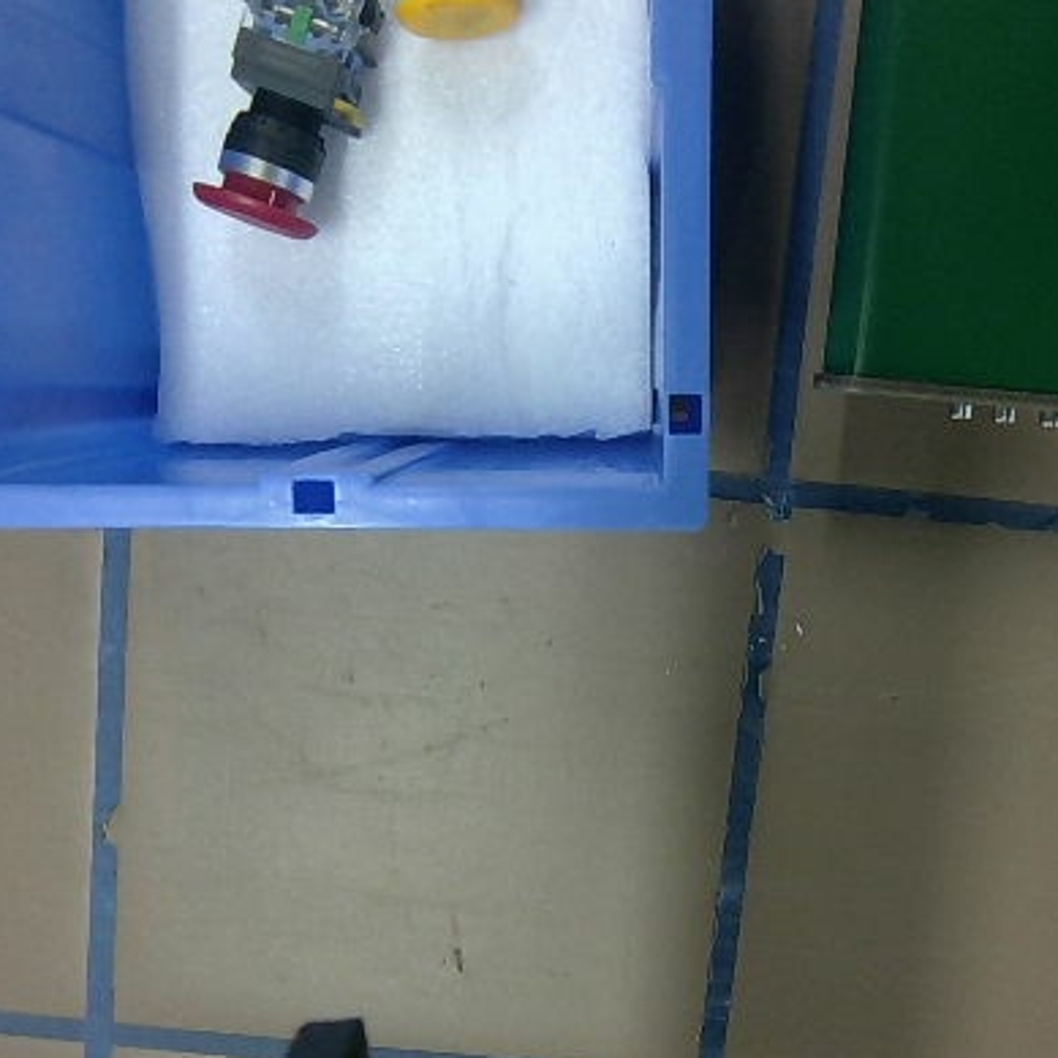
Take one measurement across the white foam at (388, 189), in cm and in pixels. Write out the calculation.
Physical size ≈ 12.8 cm
Edge pixels: (388, 26), (390, 434)
Size in pixels = √((390 − 388)² + (434 − 26)²) = 408 px
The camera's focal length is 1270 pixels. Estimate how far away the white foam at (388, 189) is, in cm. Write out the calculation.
Depth = focal length × physical size ÷ size in pixels = 1270 × 12.8 ÷ 408 = 39.8 cm
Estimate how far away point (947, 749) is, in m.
0.473
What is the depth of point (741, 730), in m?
0.472
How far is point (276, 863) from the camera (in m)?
0.478
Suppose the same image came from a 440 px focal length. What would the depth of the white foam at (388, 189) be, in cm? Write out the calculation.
Depth = focal length × physical size ÷ size in pixels = 440 × 12.8 ÷ 408 = 13.8 cm
